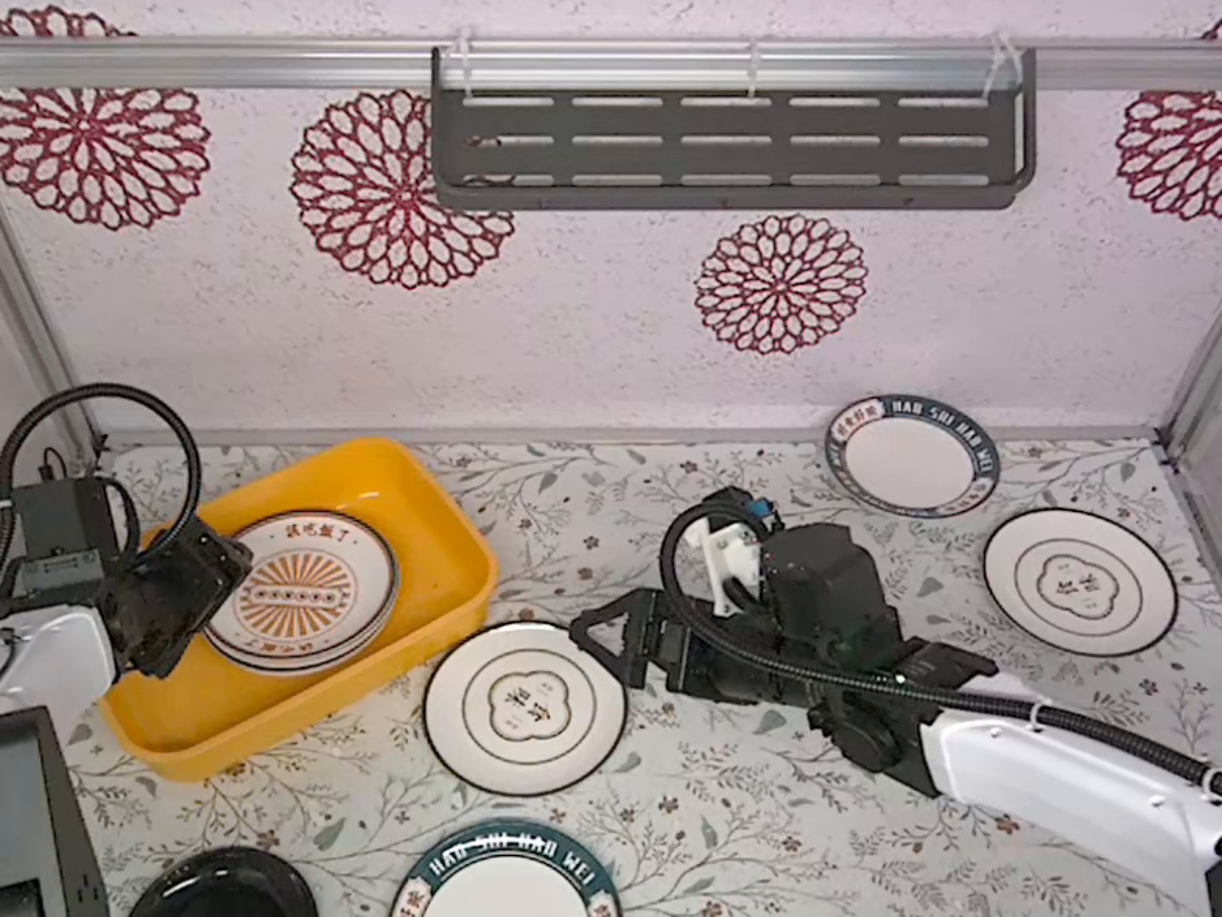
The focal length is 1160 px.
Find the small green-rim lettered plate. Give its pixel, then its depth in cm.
(922, 458), 121.8 cm
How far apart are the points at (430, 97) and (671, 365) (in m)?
0.415
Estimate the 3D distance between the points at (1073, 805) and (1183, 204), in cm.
76.3
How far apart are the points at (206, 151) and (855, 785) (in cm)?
79.5
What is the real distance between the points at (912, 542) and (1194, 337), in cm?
37.7
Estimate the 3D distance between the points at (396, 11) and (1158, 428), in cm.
91.3
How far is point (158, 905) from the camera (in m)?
0.891
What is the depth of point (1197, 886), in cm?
50.3
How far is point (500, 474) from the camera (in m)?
1.219
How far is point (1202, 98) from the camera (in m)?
1.003
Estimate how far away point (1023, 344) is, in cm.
121.4
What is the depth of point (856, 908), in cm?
91.1
